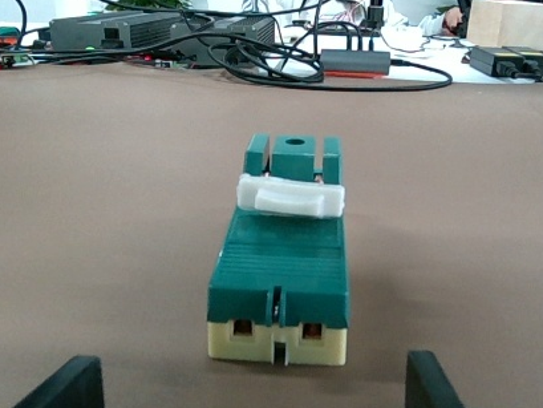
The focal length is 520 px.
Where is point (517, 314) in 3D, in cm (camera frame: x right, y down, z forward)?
(9.3, 4.2, 19.1)

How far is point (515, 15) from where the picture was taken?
101.3 cm

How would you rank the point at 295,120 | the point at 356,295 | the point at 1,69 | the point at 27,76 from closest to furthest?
the point at 356,295, the point at 295,120, the point at 27,76, the point at 1,69

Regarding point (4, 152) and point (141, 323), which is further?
point (4, 152)

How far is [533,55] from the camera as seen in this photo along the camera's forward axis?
0.732 m

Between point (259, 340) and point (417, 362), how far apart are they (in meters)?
0.049

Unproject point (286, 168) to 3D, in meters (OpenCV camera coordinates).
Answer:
(0.006, -0.015, 0.213)

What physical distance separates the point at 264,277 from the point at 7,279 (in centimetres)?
11.8

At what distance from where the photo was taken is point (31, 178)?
317 millimetres

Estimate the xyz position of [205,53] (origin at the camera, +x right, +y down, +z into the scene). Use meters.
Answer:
(-0.087, -0.199, 0.679)

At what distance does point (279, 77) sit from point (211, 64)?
4.89 inches

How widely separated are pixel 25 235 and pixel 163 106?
26.0 centimetres

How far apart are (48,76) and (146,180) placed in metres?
0.384

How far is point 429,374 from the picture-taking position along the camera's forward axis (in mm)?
135

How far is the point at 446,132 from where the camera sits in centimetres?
42.1

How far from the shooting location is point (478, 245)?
0.241m

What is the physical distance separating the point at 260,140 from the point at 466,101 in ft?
1.220

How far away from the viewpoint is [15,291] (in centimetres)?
20.6

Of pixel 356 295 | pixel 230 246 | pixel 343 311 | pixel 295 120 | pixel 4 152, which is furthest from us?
pixel 295 120

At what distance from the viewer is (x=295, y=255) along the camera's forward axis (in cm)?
17.3

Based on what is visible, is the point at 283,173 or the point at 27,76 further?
the point at 27,76

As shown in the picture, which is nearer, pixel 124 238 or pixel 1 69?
pixel 124 238

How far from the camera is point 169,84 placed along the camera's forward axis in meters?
0.589
